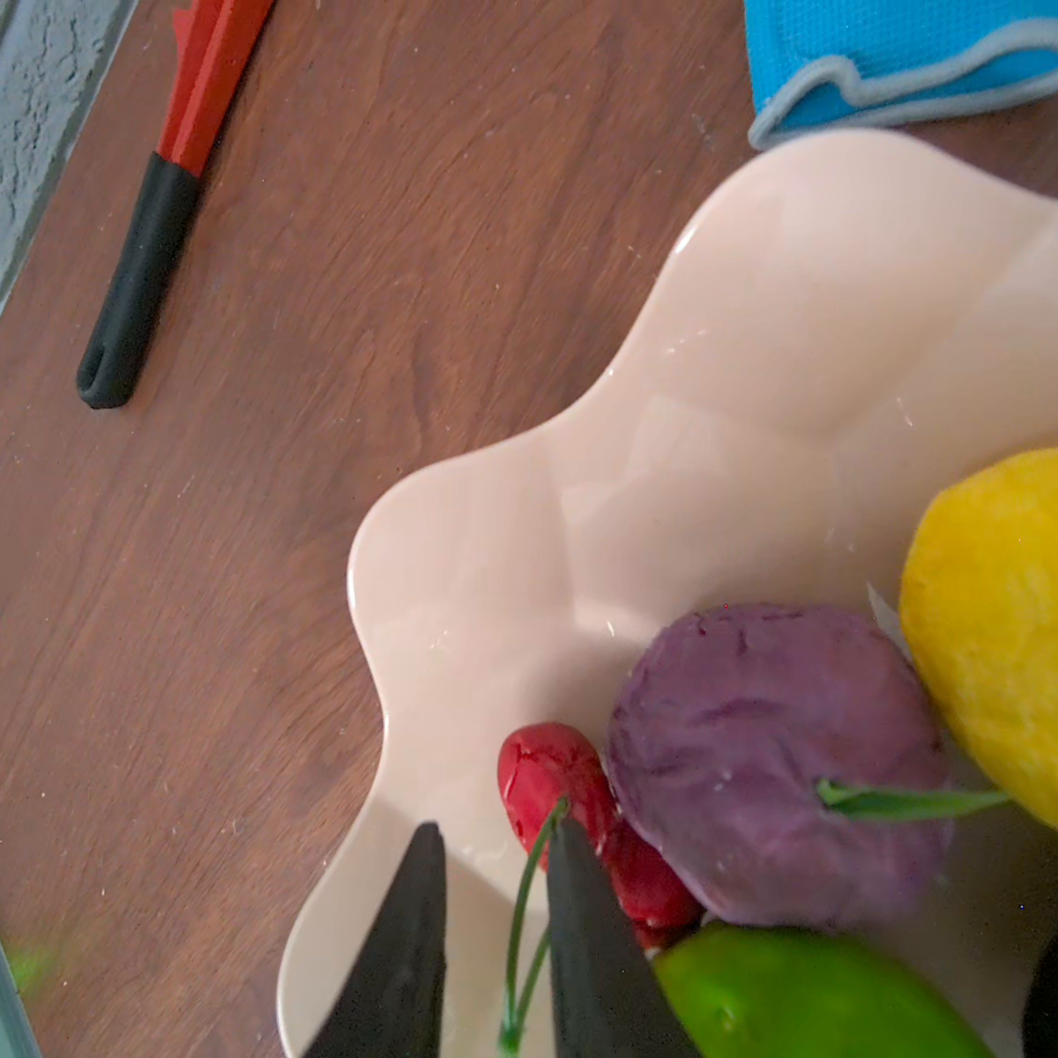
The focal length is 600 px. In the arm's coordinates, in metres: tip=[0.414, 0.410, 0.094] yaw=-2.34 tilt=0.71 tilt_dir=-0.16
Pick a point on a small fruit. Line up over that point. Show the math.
Small fruit: pixel (774, 994)
Going straight down, the gripper lands at: (581, 768)
Gap right in the image ≈ 0.039 m
Gap up in the image ≈ -0.023 m
Image right, in the arm's axes = (cos(yaw), sin(yaw)) = (cos(-2.34), sin(-2.34)) = (-0.696, -0.718)
Image up, in the arm's axes = (-sin(yaw), cos(yaw)) = (0.718, -0.696)
Move = gap right × image right + gap up × image up = 0.039 × (-0.696, -0.718) + (-0.023) × (0.718, -0.696) = (-0.044, -0.012) m
Target = tip + move = (0.414, 0.410) + (-0.044, -0.012) = (0.370, 0.398) m
Distance to move = √((-0.044)² + (-0.012)²) = 0.046 m
Already lined up (within 0.02 m)? 0.046 ≥ 0.02, so no
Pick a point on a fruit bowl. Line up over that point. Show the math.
Fruit bowl: pixel (897, 321)
Going straight down, the gripper lands at: (581, 768)
Gap right in the image ≈ 0.064 m
Gap up in the image ≈ 0.082 m
Image right, in the arm's axes = (cos(yaw), sin(yaw)) = (cos(-2.34), sin(-2.34)) = (-0.696, -0.718)
Image up, in the arm's axes = (-sin(yaw), cos(yaw)) = (0.718, -0.696)
Move = gap right × image right + gap up × image up = 0.064 × (-0.696, -0.718) + 0.082 × (0.718, -0.696) = (0.014, -0.103) m
Target = tip + move = (0.414, 0.410) + (0.014, -0.103) = (0.428, 0.307) m
Distance to move = √(0.014² + (-0.103)²) = 0.104 m
Already lined up (within 0.02 m)? 0.104 ≥ 0.02, so no
